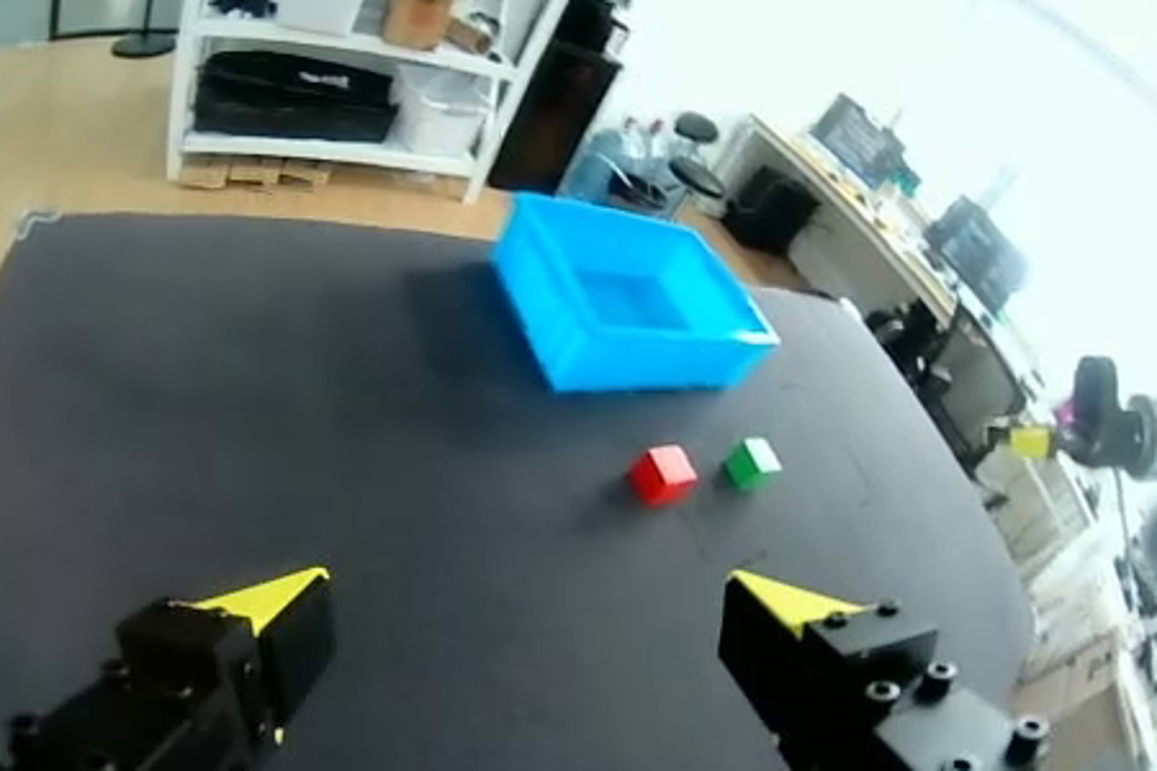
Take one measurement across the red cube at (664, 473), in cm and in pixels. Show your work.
Physical size ≈ 4.5 cm
Edges: (633, 489), (691, 460)
Apparent size = sqrt((691 - 633)^2 + (489 - 460)^2) = 65 px
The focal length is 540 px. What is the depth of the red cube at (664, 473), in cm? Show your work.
Distance from the camera = focal length * physical size / apparent size = 540 * 4.5 / 65 = 37.4 cm
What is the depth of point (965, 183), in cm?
218.8
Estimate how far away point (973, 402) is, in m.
1.338
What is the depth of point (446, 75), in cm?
178.1
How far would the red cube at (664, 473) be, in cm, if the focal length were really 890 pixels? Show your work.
Distance from the camera = focal length * physical size / apparent size = 890 * 4.5 / 65 = 61.6 cm
